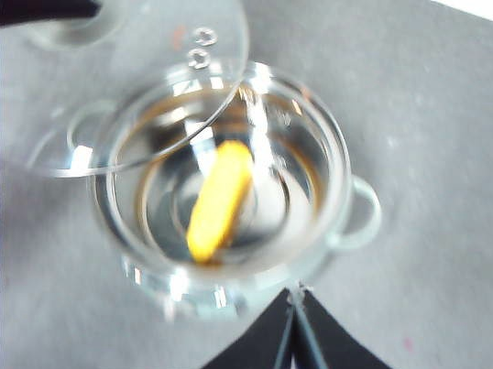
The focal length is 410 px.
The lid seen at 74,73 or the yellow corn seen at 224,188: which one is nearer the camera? The yellow corn
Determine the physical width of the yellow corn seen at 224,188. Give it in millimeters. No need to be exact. About 41 millimeters
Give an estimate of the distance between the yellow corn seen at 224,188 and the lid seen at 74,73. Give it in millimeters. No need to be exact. About 329 millimeters
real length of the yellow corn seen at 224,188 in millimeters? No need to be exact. About 132 millimeters
